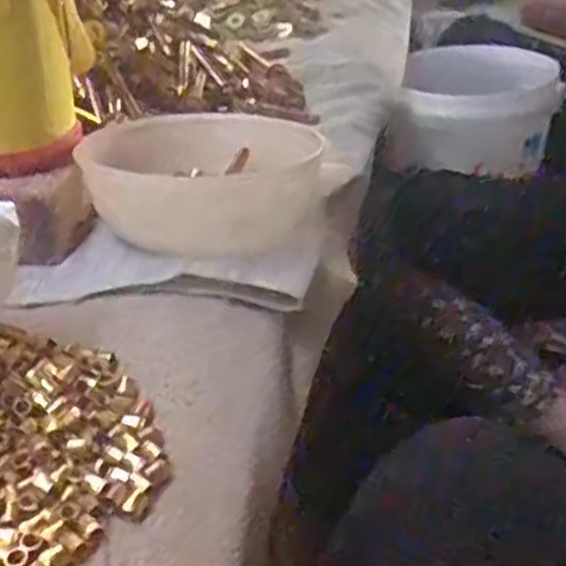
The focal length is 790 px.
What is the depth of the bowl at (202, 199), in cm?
51.7
